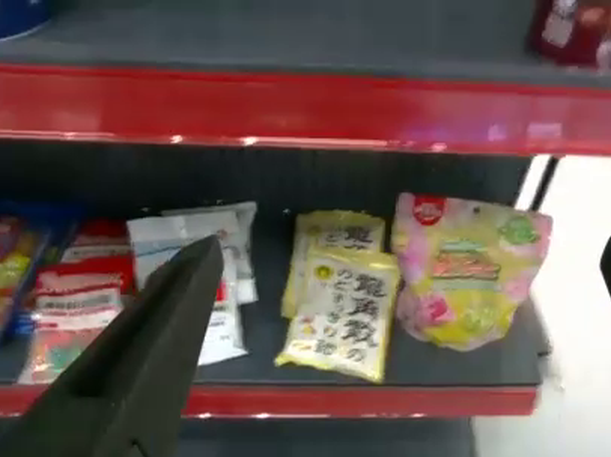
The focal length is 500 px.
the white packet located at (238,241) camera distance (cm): 69.8
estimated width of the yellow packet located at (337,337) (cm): 12.3
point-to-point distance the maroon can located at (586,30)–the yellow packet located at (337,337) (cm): 45.6
